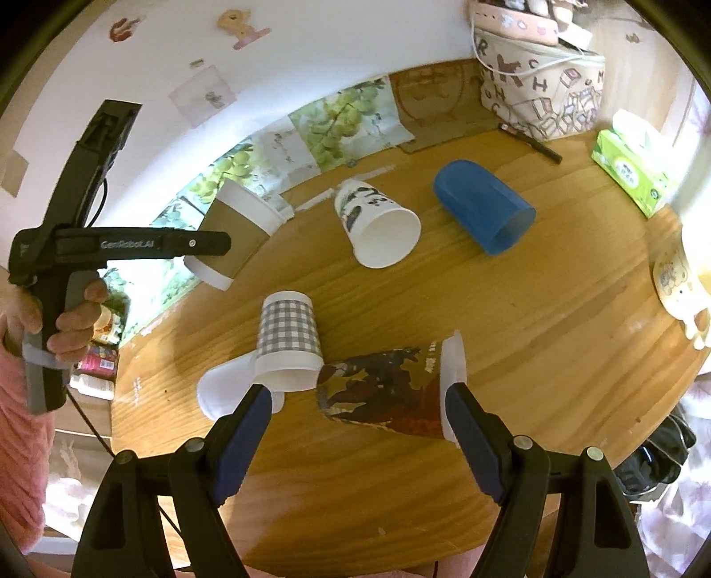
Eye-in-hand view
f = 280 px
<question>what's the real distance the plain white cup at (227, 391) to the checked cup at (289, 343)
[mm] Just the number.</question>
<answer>88</answer>
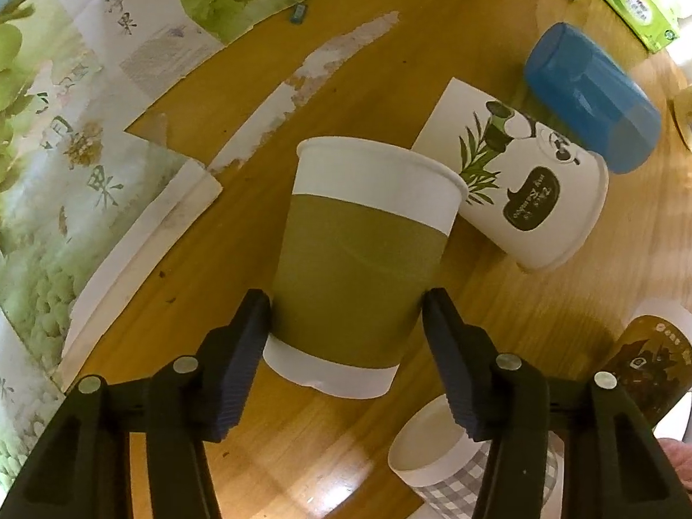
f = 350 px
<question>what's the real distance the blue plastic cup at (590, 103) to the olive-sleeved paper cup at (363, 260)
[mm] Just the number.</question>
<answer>183</answer>
